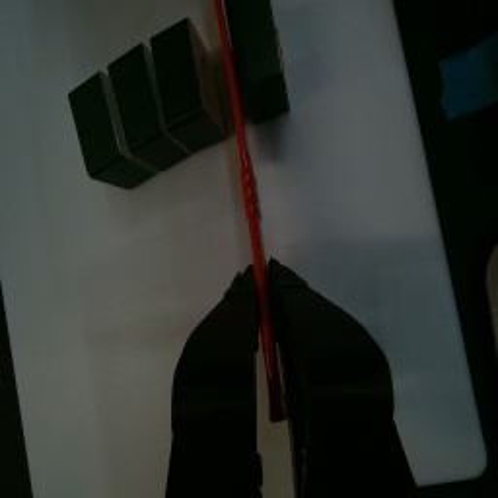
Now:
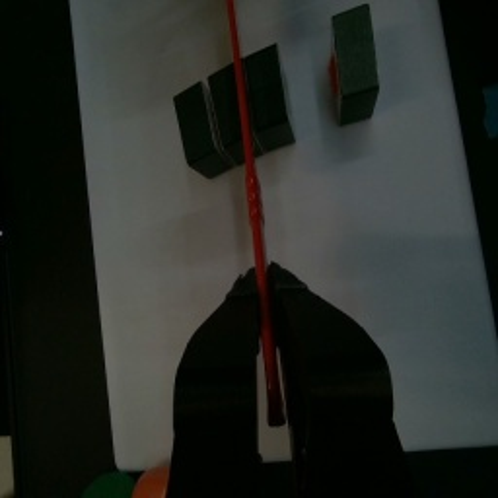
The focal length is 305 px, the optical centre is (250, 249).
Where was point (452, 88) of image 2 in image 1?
[405, 62]
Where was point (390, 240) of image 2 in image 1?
[342, 246]
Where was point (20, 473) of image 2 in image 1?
out of view
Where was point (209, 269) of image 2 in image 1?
[136, 296]
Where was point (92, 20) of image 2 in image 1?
out of view
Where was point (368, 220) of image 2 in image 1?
[317, 225]
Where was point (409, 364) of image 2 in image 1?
hidden
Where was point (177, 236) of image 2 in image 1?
[98, 259]
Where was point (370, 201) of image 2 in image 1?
[318, 202]
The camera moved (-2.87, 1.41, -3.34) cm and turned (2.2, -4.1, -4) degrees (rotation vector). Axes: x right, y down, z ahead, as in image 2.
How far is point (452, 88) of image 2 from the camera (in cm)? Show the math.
Match in image 1: (405, 62)
Lens distortion: small, but non-square pixels can throw off triangulation
Depth ≈ 19.4 cm
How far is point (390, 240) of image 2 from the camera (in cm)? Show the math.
Match in image 1: (342, 246)
Lens distortion: small
Without the rotation = (342, 246) rotated by (-2.2, 4.1, 4) degrees = (366, 265)
Shift in y = 265 − 240 = 25 px
Pixels from centre = 265 − 249 = 16 px
Depth = (focal length × move down − pixels from centre × move ahead) ÷ shift = (305 × 1.41 − 16 × (-3.34)) ÷ 25 = (430.05 − (-53.44)) ÷ 25 = 483.49 ÷ 25 = 19.3 cm
